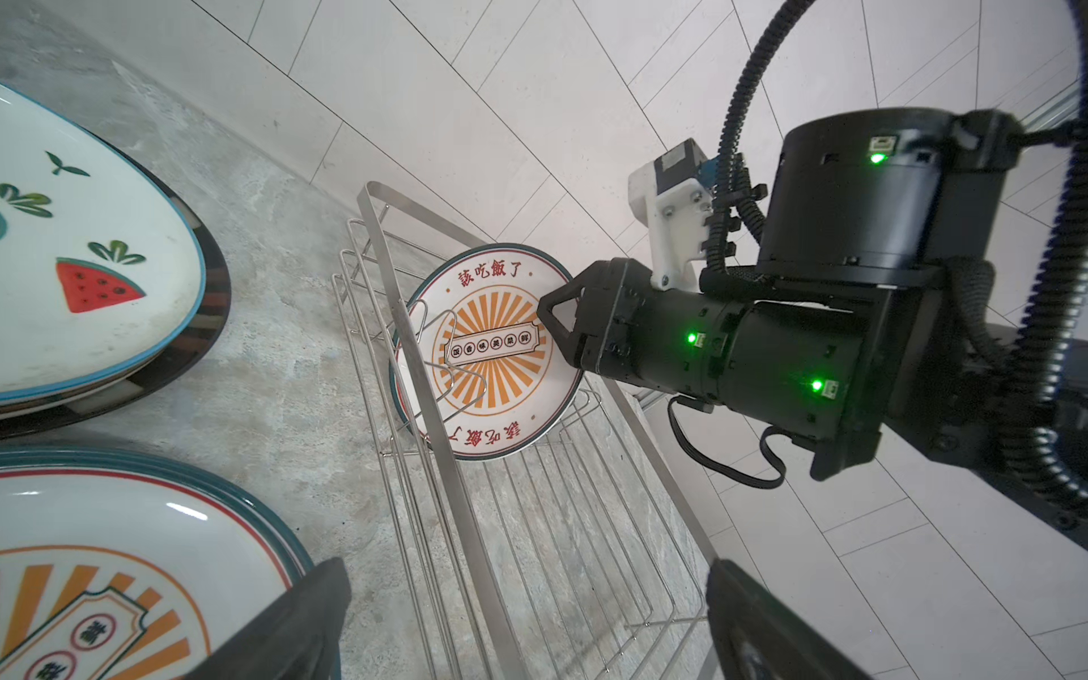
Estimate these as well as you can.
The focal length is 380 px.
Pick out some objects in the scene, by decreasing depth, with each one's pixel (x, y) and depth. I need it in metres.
metal wire dish rack: [578, 552], 0.409 m
dark brown striped plate: [135, 392], 0.192 m

